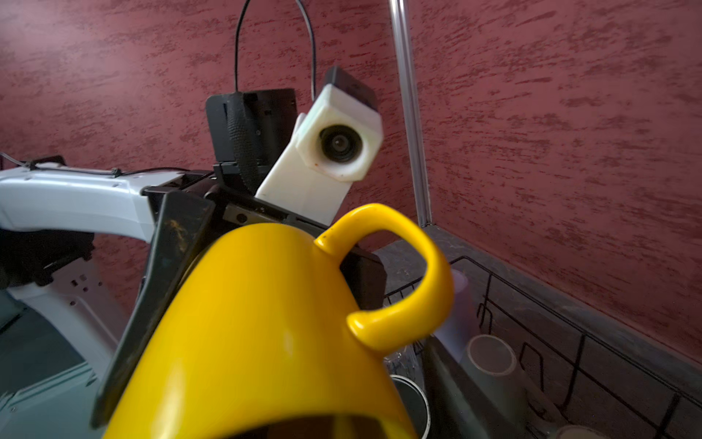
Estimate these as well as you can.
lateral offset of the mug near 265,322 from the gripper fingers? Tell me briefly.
2.0 centimetres left, roughly.
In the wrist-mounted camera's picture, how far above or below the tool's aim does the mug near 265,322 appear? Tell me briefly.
About 3.9 centimetres up.
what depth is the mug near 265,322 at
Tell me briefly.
Roughly 6.1 centimetres.
